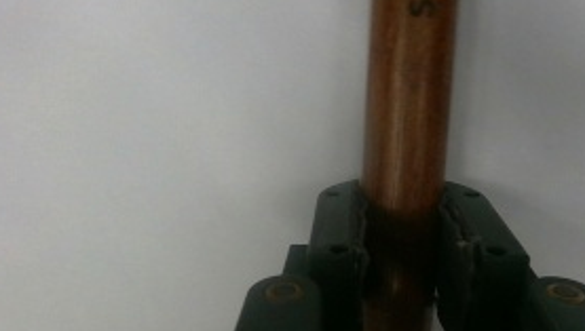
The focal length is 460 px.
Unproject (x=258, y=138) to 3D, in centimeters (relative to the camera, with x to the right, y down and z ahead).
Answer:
(-0.8, -0.7, 11.8)

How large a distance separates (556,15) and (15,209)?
0.14 metres

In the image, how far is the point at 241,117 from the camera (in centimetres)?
11.7

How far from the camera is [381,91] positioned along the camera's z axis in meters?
0.09

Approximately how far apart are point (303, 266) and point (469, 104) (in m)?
0.06

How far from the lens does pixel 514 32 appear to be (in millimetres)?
105

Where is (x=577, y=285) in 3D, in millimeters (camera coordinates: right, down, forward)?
(45, 19, 66)

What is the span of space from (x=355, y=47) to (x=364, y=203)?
4.2 centimetres

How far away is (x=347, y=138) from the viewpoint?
112mm

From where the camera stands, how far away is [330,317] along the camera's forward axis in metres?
0.07

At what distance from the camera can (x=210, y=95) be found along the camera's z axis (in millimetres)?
118

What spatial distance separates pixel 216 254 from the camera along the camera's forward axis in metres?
0.12

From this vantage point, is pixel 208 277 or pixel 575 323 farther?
pixel 208 277

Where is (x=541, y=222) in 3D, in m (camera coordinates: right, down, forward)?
(0.064, 0.014, 0.110)

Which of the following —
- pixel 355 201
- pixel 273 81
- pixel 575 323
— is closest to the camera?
pixel 575 323

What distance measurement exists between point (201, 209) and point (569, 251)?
0.314 feet

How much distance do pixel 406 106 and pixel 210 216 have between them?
0.200 ft

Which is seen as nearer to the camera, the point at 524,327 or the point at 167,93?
the point at 524,327

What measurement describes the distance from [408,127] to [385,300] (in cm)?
3.5

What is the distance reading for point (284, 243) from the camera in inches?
4.73

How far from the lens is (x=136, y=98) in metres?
0.12

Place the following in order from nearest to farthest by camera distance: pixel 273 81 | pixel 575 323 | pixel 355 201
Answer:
pixel 575 323
pixel 355 201
pixel 273 81
